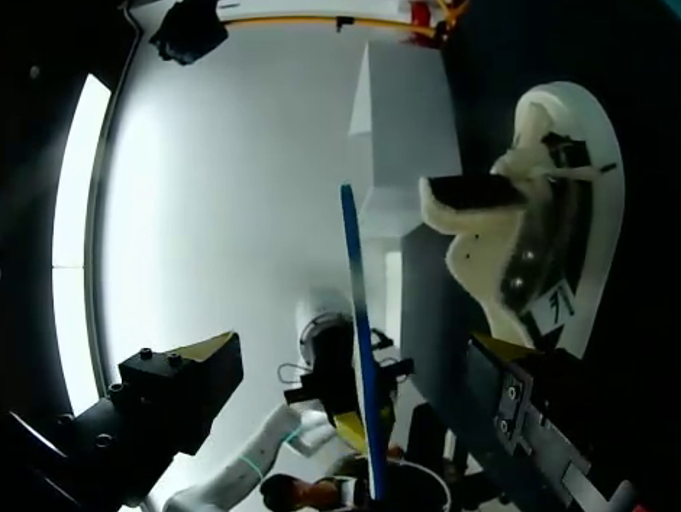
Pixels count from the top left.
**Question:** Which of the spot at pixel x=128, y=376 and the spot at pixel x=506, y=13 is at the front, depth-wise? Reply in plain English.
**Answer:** That's the spot at pixel x=128, y=376.

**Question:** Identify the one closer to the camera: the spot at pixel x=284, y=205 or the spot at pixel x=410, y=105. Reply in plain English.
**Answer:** The spot at pixel x=410, y=105, it seems.

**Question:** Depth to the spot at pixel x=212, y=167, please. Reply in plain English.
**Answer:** It's roughly 164 centimeters from the lens.

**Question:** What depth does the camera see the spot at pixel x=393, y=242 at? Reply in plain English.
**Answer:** The depth is 168 centimeters.

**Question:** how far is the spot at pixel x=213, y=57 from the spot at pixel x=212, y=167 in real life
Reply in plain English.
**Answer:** Roughly 88 centimeters.

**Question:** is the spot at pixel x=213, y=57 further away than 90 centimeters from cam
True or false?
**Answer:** True.

